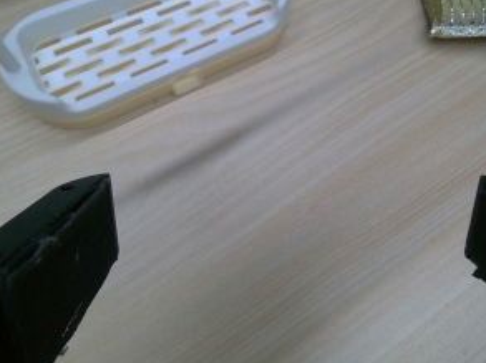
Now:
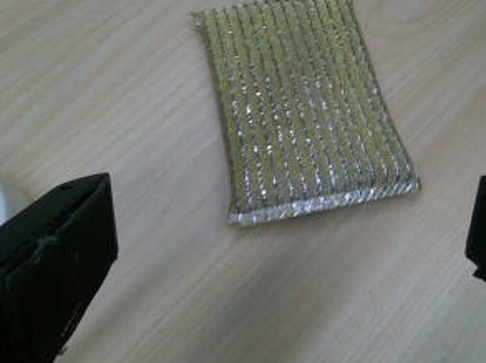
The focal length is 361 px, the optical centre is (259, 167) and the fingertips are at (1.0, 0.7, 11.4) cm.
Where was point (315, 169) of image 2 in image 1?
out of view
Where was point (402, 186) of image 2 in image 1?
out of view
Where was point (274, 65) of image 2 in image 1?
out of view
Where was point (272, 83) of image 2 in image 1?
out of view
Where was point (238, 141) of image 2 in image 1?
out of view
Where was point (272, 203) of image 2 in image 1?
[465, 23]
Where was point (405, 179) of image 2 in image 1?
out of view
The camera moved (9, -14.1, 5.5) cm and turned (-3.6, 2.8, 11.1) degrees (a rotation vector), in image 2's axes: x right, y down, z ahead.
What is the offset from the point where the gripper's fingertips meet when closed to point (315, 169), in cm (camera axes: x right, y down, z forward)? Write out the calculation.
Match in image 1: out of view, so can't triangulate
Depth by eye ≈ 17.1 cm
Right of the camera = (x - centre x) · depth / focal length = (315 - 259) · 17.1 / 361 = 2.7 cm
Down from the camera = (y - centre y) · depth / focal length = (169 - 167) · 17.1 / 361 = 0.1 cm
Offset = (right, down, depth) - fingertips = (2.7, 0.1, 17.1) - (1.0, 0.7, 11.4) = (1.7, -0.6, 5.7) cm
Between the fingers? no
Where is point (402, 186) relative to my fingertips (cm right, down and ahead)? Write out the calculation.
Match in image 1: out of view, so can't triangulate
Depth by eye ≈ 17.2 cm
Right of the camera = (x - centre x) · depth / focal length = (402 - 259) · 17.2 / 361 = 6.8 cm
Down from the camera = (y - centre y) · depth / focal length = (186 - 167) · 17.2 / 361 = 0.9 cm
Offset = (right, down, depth) - fingertips = (6.8, 0.9, 17.2) - (1.0, 0.7, 11.4) = (5.8, 0.2, 5.8) cm
Between the fingers? no
